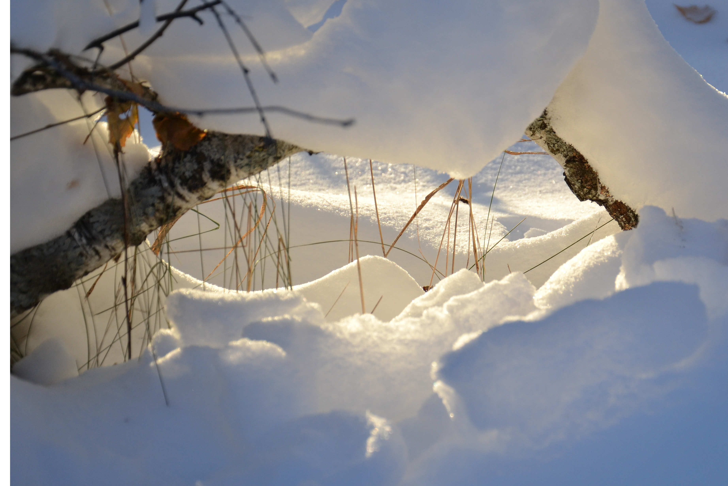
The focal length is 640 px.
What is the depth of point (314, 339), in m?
0.658
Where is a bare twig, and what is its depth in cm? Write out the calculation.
Pixel: (121, 92)
Edge pixels: (10, 51), (351, 124)
Span in pixels = sqrt((351 - 10)**2 + (124 - 51)**2) = 349 px
Physical span ~ 33.1 cm
Distance = focal length * physical span / span in pixels = 640 * 33.1 / 349 = 60.7 cm
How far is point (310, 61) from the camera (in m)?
0.674
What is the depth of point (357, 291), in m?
0.978
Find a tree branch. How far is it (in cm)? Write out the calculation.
Pixel: (143, 210)
Edge pixels: (10, 289), (279, 140)
Span in pixels = sqrt((279 - 10)**2 + (289 - 140)**2) = 308 px
Physical span ~ 36.0 cm
Distance = focal length * physical span / span in pixels = 640 * 36.0 / 308 = 74.8 cm
